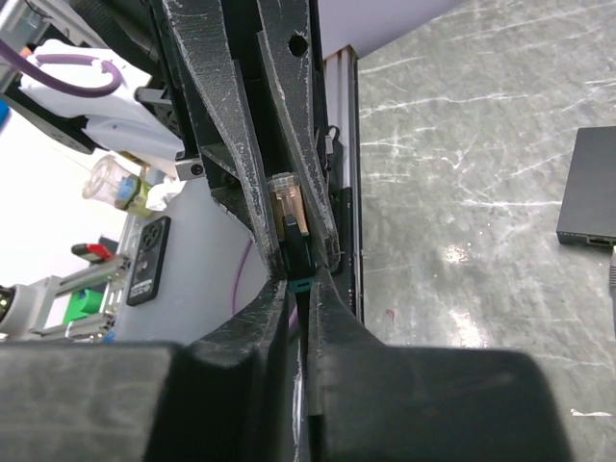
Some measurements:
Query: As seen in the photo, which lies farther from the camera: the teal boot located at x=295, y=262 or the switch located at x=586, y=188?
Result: switch
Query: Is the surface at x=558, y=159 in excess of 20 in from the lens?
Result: No
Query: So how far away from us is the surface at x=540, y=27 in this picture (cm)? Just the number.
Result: 42.2
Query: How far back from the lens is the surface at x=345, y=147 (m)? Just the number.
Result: 0.525
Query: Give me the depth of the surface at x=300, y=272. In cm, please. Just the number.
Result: 13.0
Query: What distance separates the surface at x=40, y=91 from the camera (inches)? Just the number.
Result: 14.5
